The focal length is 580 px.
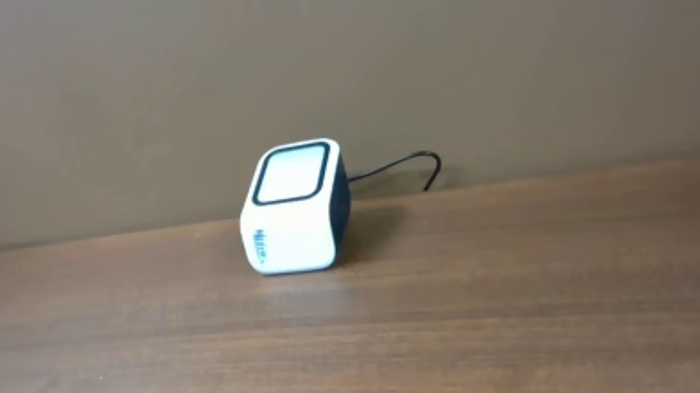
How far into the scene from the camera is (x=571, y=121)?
58.2 centimetres

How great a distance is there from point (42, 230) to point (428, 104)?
0.562m

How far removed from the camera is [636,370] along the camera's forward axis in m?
0.336

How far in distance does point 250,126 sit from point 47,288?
11.81 inches

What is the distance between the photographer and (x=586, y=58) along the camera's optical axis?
1.815ft

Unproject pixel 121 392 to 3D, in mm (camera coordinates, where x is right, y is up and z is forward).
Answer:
(-177, -151, 435)

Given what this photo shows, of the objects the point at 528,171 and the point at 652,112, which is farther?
the point at 528,171

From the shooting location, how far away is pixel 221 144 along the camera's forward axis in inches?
26.59

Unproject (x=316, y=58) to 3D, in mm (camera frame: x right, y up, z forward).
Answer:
(-35, 142, 608)

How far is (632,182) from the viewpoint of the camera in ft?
1.777

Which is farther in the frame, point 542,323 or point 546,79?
point 546,79

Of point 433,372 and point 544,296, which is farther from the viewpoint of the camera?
point 544,296

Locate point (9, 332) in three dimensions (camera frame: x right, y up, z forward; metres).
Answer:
(-0.347, -0.139, 0.570)

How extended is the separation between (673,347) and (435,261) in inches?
7.77

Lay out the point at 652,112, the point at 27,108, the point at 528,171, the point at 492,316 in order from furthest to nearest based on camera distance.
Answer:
the point at 27,108
the point at 528,171
the point at 652,112
the point at 492,316

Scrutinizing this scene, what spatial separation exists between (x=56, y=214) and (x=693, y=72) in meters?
0.761

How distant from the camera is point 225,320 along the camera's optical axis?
0.495 m

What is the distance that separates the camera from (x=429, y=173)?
637 millimetres

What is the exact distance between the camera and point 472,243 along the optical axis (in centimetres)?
51.3

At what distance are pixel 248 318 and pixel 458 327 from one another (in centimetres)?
18.0

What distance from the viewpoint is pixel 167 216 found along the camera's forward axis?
2.417ft

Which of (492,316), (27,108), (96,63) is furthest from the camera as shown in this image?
(27,108)

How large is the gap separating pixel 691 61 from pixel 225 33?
0.447 meters
